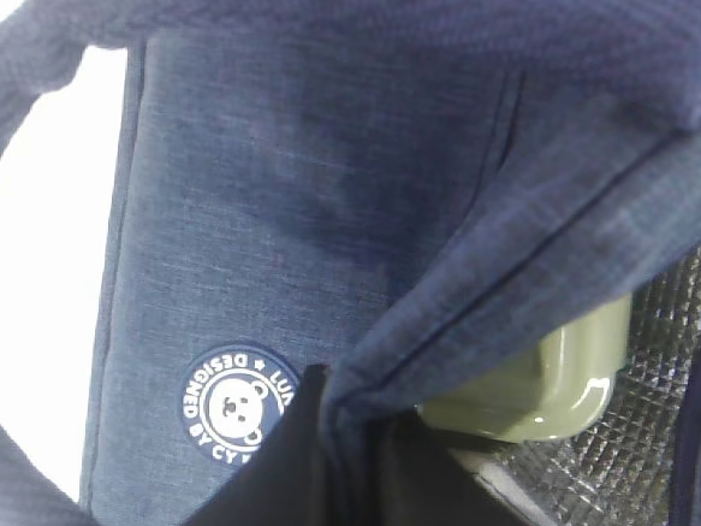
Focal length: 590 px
How far back from the lens is the point at (230,519), in cm? -> Estimated at 6.9 cm.
which one is more distant the point at (54,258) or the point at (225,501) -> The farther one is the point at (54,258).
How far away from the viewer does the point at (61,289) sit, in cm? -> Approximately 30.1 cm.
What's farther from the viewpoint: the point at (248,516) or the point at (369,362)? -> The point at (369,362), it's more distant.
Could you estimate how far the point at (77,184) is from the camera, in cm? -> About 29.5 cm.
